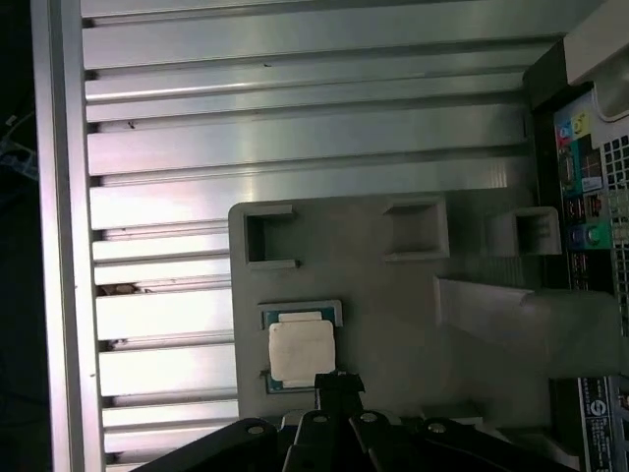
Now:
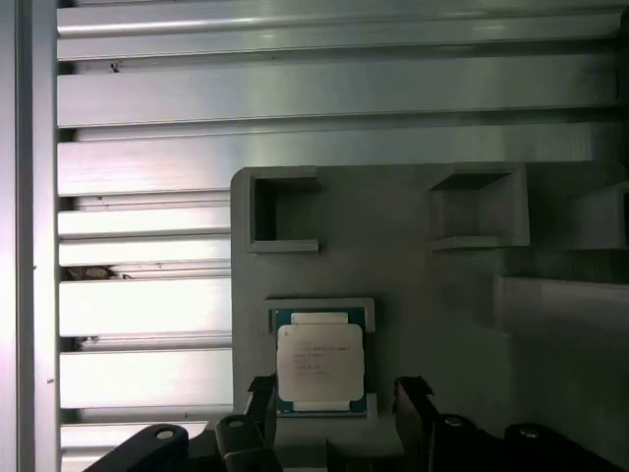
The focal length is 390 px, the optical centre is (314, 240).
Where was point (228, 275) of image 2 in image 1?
[229, 286]
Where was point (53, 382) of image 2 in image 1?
[94, 376]
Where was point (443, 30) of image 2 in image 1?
[389, 88]
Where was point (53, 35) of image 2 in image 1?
[83, 103]
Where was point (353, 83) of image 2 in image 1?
[320, 132]
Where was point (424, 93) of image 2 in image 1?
[375, 138]
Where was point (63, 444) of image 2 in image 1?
[104, 424]
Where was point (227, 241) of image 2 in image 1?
[227, 260]
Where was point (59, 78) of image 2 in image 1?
[88, 136]
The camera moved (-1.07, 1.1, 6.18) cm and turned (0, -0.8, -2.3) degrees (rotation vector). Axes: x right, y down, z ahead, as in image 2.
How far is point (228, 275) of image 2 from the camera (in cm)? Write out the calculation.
Same point in image 1: (229, 286)
Lens distortion: small
With the camera's turn undone = (229, 286) rotated by (0, 0.8, 2.3) degrees = (233, 283)
Disparity in y = 283 - 275 = 8 px, too small to triangulate
Depth by eye ≈ 21.7 cm
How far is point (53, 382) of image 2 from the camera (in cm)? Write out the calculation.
Same point in image 1: (94, 376)
Lens distortion: small
With the camera's turn undone = (94, 376) rotated by (0, 0.8, 2.3) degrees = (96, 366)
Disparity in x = 96 - 53 = 43 px
Pixels from centre = 96 - 314 = -218 px
Depth = (focal length × move right - pixels from centre × move ahead) / disparity = (390 × (-1.07) - (-218) × 6.18) / 43 = (-417.3 - (-1347.24)) / 43 = 929.94 / 43 = 21.6 cm
